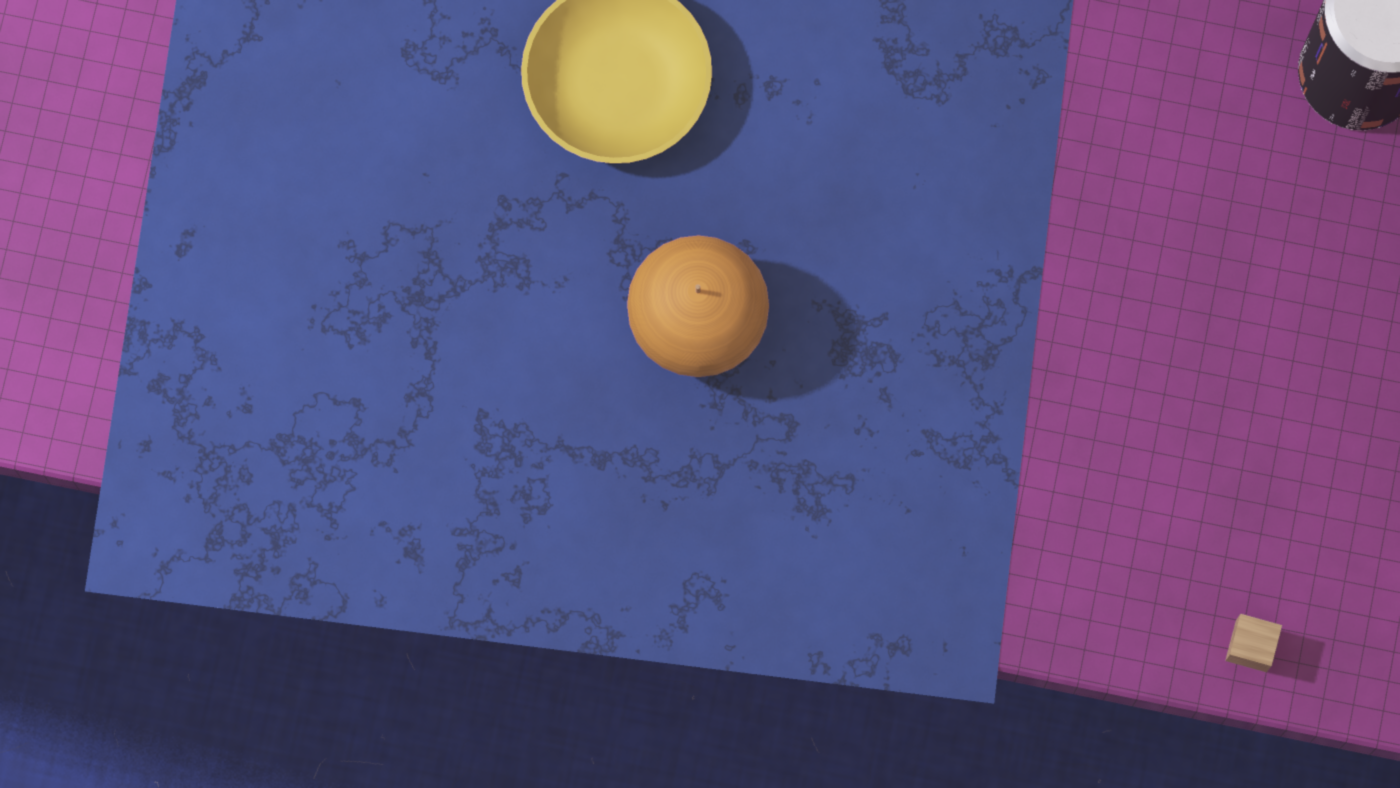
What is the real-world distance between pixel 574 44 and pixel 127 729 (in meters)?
0.853

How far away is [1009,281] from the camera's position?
2508 millimetres

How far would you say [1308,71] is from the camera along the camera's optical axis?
2.494 meters

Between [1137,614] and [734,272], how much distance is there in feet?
0.915

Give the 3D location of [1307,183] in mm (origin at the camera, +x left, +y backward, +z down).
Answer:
(-326, -2519, -113)

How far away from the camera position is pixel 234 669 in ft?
10.527

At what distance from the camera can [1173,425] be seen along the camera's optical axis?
2492 millimetres

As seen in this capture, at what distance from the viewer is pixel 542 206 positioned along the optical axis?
2.517 meters

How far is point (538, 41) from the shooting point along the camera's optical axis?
2.515 metres

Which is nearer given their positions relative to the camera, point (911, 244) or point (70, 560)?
point (911, 244)

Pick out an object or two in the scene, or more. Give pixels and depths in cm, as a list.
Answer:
- bowl (616, 76): 252.8 cm

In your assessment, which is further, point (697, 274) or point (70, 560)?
point (70, 560)

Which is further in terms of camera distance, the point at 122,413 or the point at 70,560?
the point at 70,560

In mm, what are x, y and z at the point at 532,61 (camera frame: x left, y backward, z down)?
(90, -2513, -178)

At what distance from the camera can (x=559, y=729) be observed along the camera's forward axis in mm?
3200

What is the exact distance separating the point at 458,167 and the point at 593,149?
2.95 inches

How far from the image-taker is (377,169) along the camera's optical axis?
252.1 cm

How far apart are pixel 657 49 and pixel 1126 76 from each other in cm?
25.3
